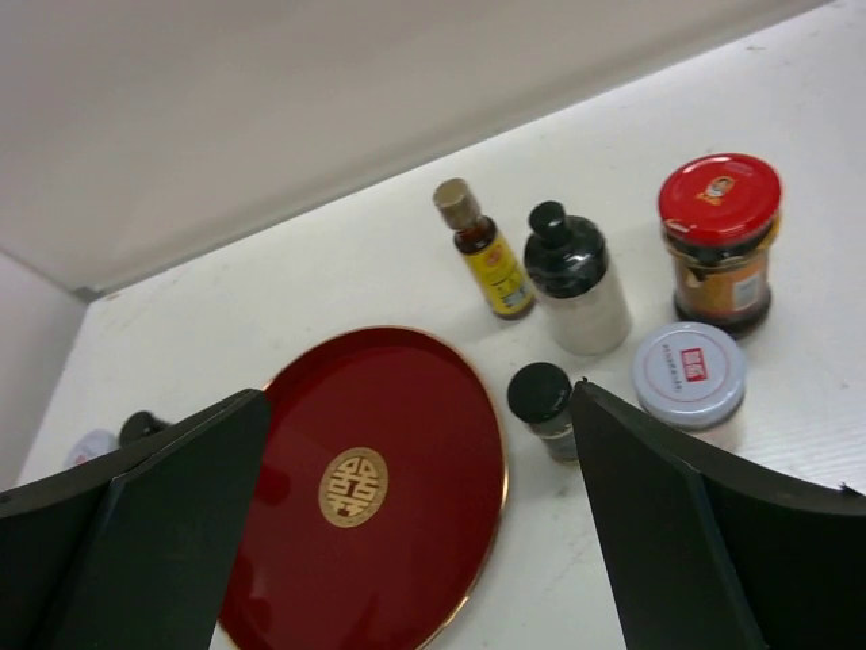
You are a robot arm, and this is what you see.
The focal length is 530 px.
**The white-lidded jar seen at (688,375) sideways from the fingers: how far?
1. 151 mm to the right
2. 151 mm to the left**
1.

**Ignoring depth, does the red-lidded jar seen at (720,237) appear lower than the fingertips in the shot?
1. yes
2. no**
2.

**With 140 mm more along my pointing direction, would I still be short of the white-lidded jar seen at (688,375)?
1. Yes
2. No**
2.

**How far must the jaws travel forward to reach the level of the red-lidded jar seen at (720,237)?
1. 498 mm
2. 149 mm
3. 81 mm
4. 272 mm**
2.

